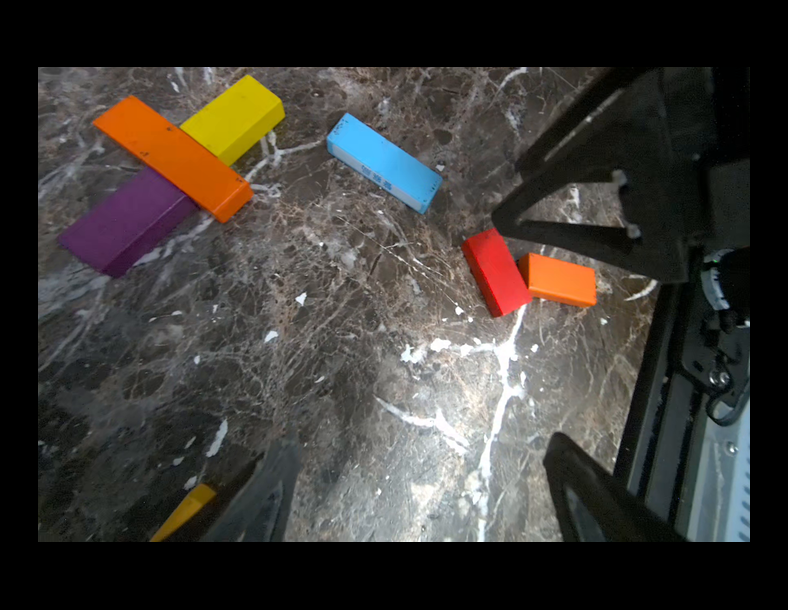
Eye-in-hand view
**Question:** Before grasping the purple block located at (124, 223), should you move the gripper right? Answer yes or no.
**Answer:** no

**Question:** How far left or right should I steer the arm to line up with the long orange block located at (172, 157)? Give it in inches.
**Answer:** 6.0 left

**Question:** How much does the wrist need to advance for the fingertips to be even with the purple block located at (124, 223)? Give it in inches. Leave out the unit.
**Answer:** 3.7

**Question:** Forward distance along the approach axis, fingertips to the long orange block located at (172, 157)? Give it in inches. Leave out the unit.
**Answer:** 4.9

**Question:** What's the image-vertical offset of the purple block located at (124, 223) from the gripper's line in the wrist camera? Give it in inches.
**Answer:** 1.9 up

